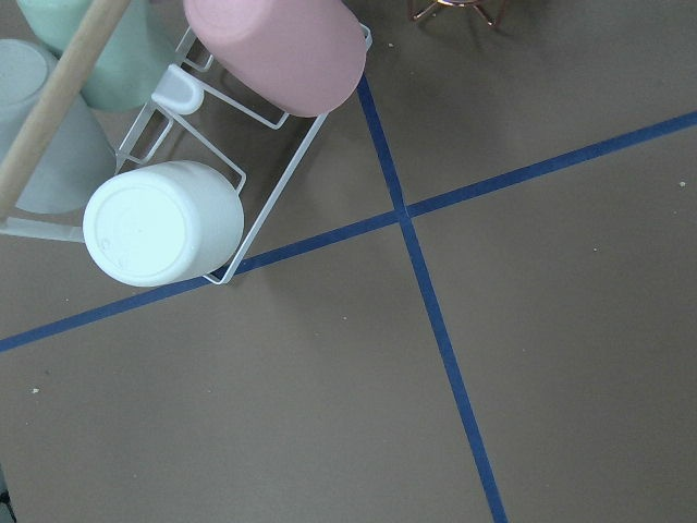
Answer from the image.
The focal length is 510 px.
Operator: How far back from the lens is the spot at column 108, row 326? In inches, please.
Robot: Approx. 17 inches.
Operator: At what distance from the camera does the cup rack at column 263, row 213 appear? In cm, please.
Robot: Approx. 40 centimeters.
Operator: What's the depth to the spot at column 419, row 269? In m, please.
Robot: Approx. 0.39 meters.
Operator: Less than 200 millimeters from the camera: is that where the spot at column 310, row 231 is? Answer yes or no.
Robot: No.
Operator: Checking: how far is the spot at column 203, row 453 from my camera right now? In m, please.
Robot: Approx. 0.42 meters.
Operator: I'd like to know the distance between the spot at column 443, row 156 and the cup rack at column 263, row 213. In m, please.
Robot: Approx. 0.15 meters.
